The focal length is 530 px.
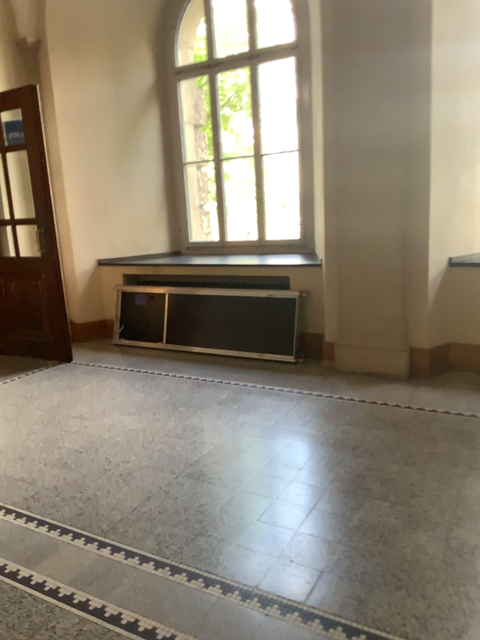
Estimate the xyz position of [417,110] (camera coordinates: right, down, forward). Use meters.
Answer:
(1.35, -1.53, 3.97)

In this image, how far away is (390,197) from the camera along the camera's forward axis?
163 inches

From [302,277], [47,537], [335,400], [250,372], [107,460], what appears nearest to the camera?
[47,537]

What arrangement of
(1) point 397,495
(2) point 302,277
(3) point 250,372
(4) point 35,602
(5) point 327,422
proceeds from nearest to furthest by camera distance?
(4) point 35,602 → (1) point 397,495 → (5) point 327,422 → (3) point 250,372 → (2) point 302,277

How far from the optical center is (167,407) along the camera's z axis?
3922mm

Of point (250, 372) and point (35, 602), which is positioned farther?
point (250, 372)

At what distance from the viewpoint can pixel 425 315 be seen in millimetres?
4336

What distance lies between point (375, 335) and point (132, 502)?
2.52 metres

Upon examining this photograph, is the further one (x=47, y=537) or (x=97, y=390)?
(x=97, y=390)

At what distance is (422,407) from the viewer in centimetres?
367

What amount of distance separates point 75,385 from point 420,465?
3.01 metres

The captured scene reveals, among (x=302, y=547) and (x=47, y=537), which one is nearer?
(x=302, y=547)

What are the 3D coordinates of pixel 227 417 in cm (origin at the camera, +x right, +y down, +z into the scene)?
(-8, 73, 368)

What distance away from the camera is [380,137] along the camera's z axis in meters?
4.06

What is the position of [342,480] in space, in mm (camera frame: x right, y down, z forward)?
(542, 874, 2752)

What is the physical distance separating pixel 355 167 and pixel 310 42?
1077mm

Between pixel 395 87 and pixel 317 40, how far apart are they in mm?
748

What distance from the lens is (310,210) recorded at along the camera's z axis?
4.78 metres

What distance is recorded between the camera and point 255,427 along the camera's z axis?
11.5 feet

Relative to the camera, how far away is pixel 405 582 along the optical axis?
200 cm

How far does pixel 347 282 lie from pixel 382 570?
2.68m

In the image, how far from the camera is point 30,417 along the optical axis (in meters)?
3.94

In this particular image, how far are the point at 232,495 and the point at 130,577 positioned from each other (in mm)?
710
